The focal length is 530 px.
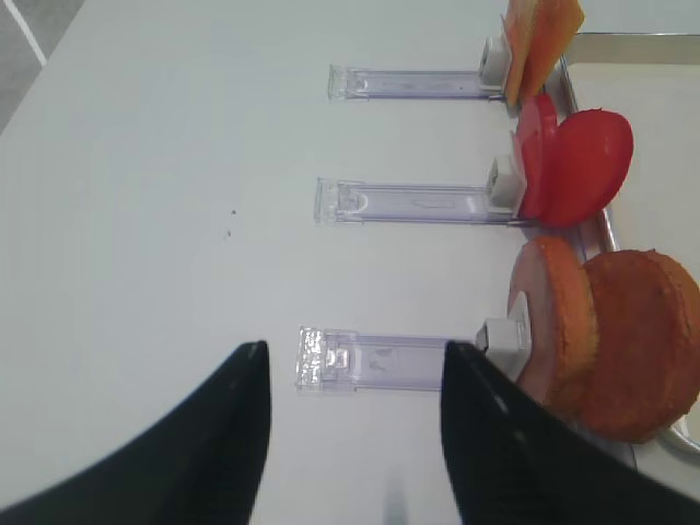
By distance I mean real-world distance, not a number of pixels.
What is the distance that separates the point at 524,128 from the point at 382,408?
0.690 ft

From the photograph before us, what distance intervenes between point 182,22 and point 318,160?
25.3 centimetres

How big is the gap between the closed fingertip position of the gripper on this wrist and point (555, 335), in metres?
0.156

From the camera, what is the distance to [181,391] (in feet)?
1.079

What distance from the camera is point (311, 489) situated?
0.295 metres

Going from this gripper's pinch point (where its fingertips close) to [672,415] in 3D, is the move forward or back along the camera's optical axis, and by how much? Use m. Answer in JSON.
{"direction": "forward", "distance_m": 0.123}

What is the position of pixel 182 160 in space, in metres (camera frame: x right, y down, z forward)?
(-0.140, -0.064, 0.444)

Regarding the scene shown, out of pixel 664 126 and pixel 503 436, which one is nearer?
pixel 503 436

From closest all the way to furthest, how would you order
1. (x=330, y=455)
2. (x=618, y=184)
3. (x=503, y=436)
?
(x=503, y=436) < (x=330, y=455) < (x=618, y=184)

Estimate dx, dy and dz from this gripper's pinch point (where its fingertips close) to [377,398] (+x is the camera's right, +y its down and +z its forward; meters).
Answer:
(0.015, 0.069, 0.201)

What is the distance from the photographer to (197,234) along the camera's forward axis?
39.8cm

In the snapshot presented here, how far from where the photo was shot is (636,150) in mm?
433

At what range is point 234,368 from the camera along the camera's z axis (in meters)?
0.102

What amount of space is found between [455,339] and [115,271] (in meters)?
0.240

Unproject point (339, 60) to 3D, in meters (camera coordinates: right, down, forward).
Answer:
(-0.011, -0.170, 0.516)

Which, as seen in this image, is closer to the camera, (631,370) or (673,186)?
(631,370)

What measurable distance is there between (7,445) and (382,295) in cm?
24.1

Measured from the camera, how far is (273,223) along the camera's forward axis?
0.402 m

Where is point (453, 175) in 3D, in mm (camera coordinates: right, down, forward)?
(81, -49, 424)

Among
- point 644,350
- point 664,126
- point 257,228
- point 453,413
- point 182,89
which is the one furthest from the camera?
point 182,89

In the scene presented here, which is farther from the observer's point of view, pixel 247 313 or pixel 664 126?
pixel 664 126

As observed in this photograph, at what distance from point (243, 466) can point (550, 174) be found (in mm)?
303

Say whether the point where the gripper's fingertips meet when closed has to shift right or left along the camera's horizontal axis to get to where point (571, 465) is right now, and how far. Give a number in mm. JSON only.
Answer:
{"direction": "right", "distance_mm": 28}

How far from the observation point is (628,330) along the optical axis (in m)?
0.270

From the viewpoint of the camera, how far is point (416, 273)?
372mm

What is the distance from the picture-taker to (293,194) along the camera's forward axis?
419mm

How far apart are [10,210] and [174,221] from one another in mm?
132
